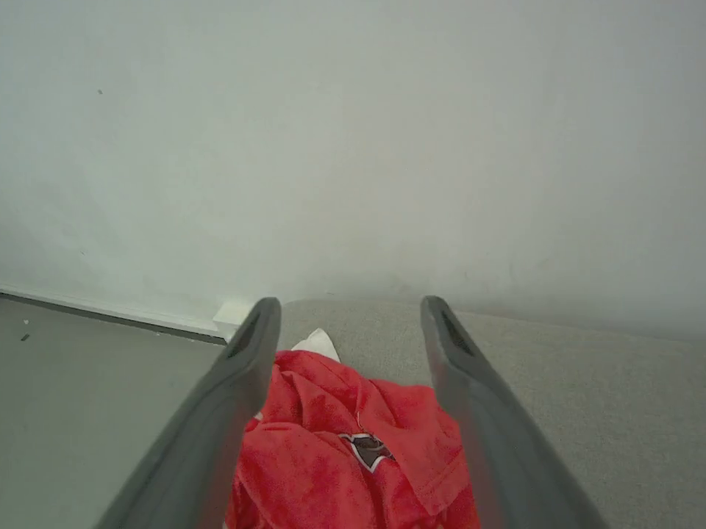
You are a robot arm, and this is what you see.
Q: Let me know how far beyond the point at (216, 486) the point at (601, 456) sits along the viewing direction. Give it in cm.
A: about 20.7 cm
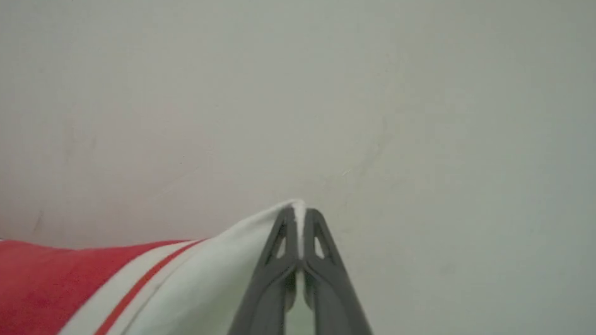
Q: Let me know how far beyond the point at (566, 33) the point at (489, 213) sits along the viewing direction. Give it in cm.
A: about 4.5 cm
